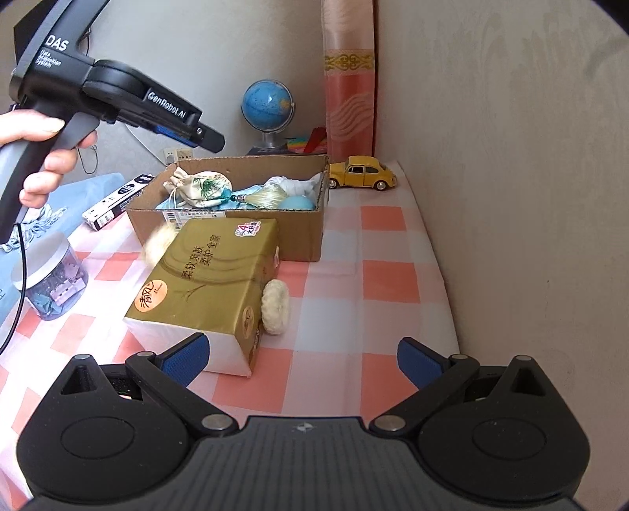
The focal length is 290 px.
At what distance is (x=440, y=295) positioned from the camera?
0.871 ft

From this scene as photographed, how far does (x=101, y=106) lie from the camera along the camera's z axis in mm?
133

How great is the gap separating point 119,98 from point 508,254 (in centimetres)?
26.3

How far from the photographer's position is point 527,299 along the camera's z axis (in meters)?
0.140

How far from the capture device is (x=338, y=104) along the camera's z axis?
2.453 feet

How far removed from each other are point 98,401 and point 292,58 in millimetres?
1304

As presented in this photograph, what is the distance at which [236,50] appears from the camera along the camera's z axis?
0.963m

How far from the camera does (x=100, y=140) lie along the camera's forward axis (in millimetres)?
1236

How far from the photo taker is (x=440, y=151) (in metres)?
0.295

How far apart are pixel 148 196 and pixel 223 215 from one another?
5.44 inches

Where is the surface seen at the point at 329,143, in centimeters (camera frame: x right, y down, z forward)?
(7.4, -40.0, 86.9)

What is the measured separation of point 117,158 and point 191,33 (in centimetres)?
82.0

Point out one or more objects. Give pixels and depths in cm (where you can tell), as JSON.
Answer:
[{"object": "gold tissue pack", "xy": [208, 275], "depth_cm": 21.2}, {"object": "checked cloth", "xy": [387, 271], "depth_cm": 29.2}, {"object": "yellow toy car", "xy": [364, 173], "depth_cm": 41.5}, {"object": "round cream puff", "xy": [275, 301], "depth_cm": 22.6}, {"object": "clear jar", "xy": [51, 275]}, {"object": "cardboard box", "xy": [303, 232], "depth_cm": 28.2}]

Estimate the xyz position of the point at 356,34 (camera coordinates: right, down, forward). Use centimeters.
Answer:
(13.8, -64.5, 60.6)

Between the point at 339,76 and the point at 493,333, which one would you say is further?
the point at 339,76

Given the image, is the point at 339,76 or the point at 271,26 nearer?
the point at 339,76

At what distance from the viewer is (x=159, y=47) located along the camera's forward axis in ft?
3.027

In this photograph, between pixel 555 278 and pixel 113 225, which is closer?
pixel 555 278
